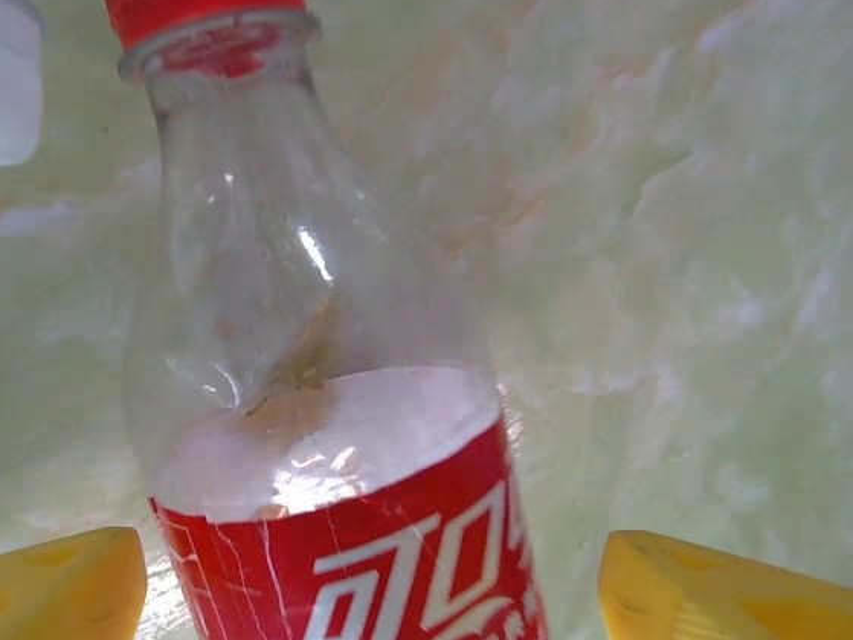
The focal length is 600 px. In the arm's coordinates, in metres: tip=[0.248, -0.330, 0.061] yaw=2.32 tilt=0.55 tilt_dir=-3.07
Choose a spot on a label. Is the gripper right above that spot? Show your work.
Label: pixel (397, 593)
Spot straight below the gripper: (371, 521)
Gap right in the image ≈ -0.001 m
Gap up in the image ≈ -0.004 m
Image right, in the arm's axes = (cos(yaw), sin(yaw)) = (cos(2.32), sin(2.32)) = (-0.681, 0.732)
Image up, in the arm's axes = (-sin(yaw), cos(yaw)) = (-0.732, -0.681)
Move = gap right · image right + gap up · image up = -0.001 · (-0.681, 0.732) + (-0.004) · (-0.732, -0.681) = (0.004, 0.002) m
Goal = tip + move = (0.248, -0.330) + (0.004, 0.002) = (0.252, -0.328) m
Distance to move = √(0.004² + 0.002²) = 0.004 m
Lined up (within 0.02 m)? 0.004 < 0.02, so yes
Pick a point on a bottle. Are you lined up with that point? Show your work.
Bottle: pixel (315, 419)
Spot straight below the gripper: (371, 521)
Gap right in the image ≈ -0.011 m
Gap up in the image ≈ 0.019 m
Image right, in the arm's axes = (cos(yaw), sin(yaw)) = (cos(2.32), sin(2.32)) = (-0.681, 0.732)
Image up, in the arm's axes = (-sin(yaw), cos(yaw)) = (-0.732, -0.681)
Move = gap right · image right + gap up · image up = -0.011 · (-0.681, 0.732) + 0.019 · (-0.732, -0.681) = (-0.006, -0.021) m
Goal = tip + move = (0.248, -0.330) + (-0.006, -0.021) = (0.242, -0.351) m
Distance to move = √((-0.006)² + (-0.021)²) = 0.022 m
Lined up (within 0.02 m)? 0.022 ≥ 0.02, so no
